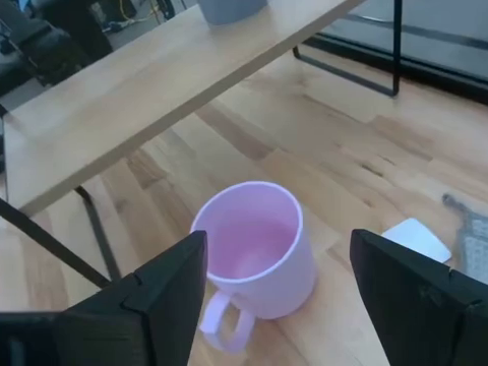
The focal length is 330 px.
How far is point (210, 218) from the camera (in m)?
0.268
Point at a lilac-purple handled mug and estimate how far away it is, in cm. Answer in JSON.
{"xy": [260, 259], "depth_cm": 31.3}
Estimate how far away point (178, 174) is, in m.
0.448
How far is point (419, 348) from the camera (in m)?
0.072
